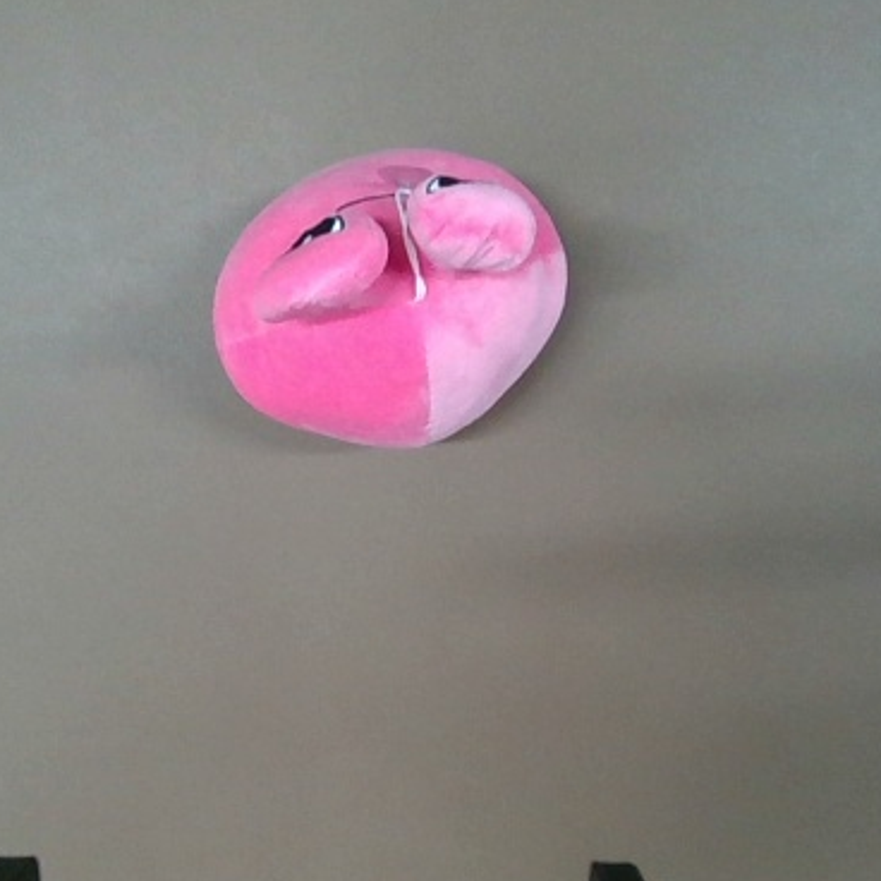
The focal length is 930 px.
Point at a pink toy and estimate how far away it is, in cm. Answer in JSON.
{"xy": [386, 298], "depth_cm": 42.7}
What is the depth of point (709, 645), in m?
0.617
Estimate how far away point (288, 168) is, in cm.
55.5
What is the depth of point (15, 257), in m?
0.575
